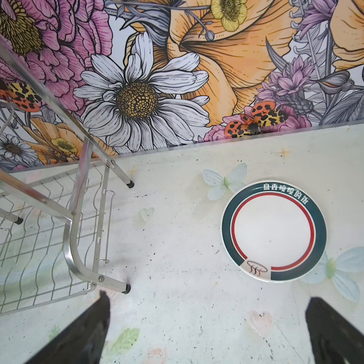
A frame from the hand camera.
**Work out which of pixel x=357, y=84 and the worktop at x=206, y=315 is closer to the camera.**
the worktop at x=206, y=315

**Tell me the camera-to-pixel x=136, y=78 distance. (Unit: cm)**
approximately 44.6 centimeters

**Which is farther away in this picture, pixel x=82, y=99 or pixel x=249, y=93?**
pixel x=82, y=99

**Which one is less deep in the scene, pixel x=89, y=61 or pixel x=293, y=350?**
pixel x=293, y=350

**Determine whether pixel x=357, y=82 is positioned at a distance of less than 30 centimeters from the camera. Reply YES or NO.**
NO

